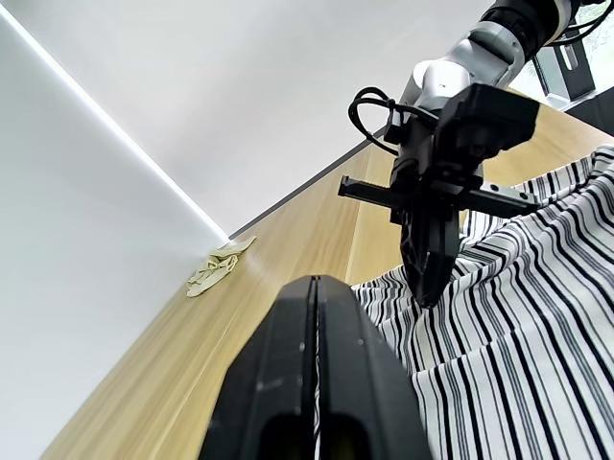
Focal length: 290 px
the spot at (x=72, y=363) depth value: 65.5 cm.
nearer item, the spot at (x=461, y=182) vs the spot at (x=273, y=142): The spot at (x=461, y=182).
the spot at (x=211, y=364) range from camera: 44.1 cm.
